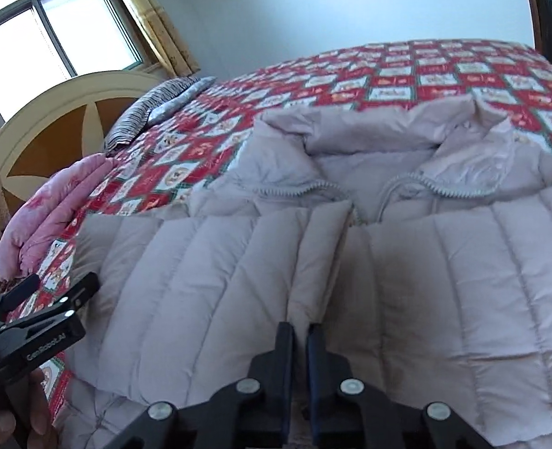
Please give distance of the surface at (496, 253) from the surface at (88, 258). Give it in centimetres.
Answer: 31.6 centimetres.
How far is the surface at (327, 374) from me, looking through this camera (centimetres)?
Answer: 7.9 centimetres.
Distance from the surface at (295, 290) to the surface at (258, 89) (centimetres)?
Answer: 83.0 centimetres.
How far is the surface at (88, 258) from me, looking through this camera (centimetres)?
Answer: 21.7 centimetres.
